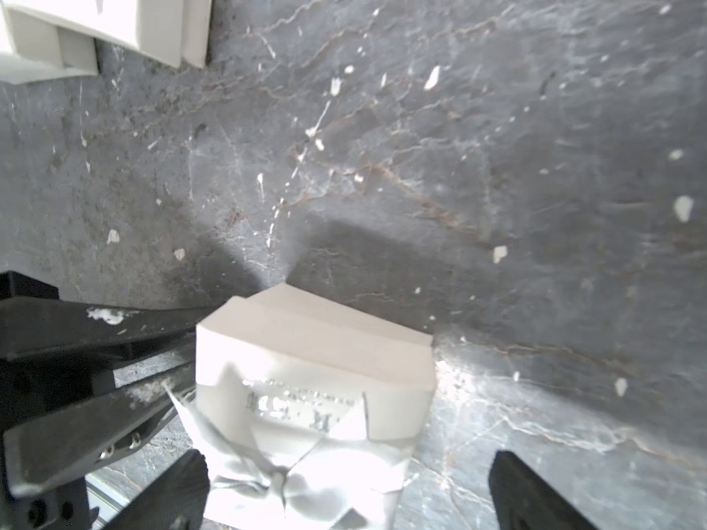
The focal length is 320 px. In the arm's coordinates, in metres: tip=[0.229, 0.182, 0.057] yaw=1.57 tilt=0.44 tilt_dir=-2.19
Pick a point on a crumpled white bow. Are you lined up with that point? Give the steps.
Crumpled white bow: pixel (305, 480)
Going straight down, the gripper lands at: (373, 459)
Error right in the image ~ -0.021 m
Error up in the image ~ -0.009 m
Image right, in the arm's axes = (cos(yaw), sin(yaw)) = (cos(1.57), sin(1.57)) = (0.001, 1.000)
Image up, in the arm's axes = (-sin(yaw), cos(yaw)) = (-1.000, 0.001)
Move = error right * image right + error up * image up = -0.021 * (0.001, 1.000) + (-0.009) * (-1.000, 0.001) = (0.009, -0.021) m
Goal = tip + move = (0.229, 0.182) + (0.009, -0.021) = (0.238, 0.161) m
Distance to move = sqrt(0.009**2 + (-0.021)**2) = 0.023 m
Lined up (within 0.02 m)? 0.023 >= 0.02, so no
